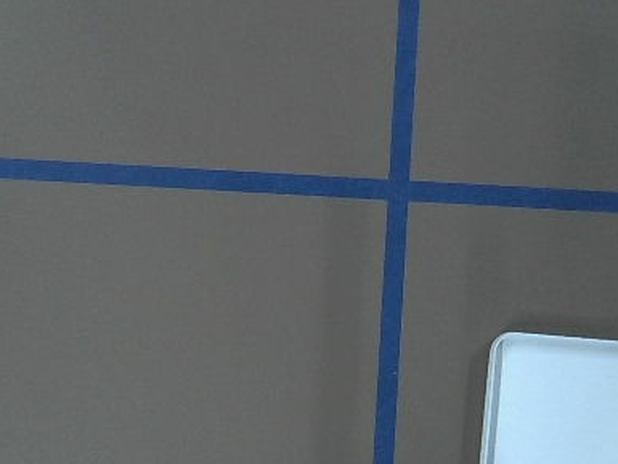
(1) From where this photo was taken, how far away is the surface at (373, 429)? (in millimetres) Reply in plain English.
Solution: Seen from the camera, the surface at (373, 429) lies at a depth of 356 mm.
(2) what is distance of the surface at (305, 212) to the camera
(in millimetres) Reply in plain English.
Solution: From the lens, the surface at (305, 212) is about 363 mm away.
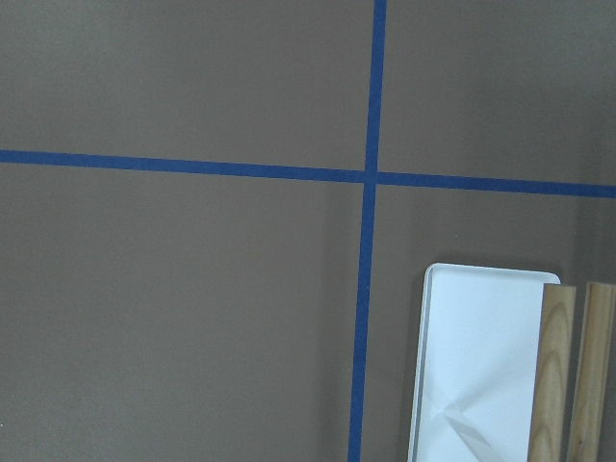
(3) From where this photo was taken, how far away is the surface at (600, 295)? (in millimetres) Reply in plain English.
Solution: Seen from the camera, the surface at (600, 295) lies at a depth of 255 mm.
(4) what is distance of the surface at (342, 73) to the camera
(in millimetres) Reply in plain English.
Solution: From the lens, the surface at (342, 73) is about 360 mm away.
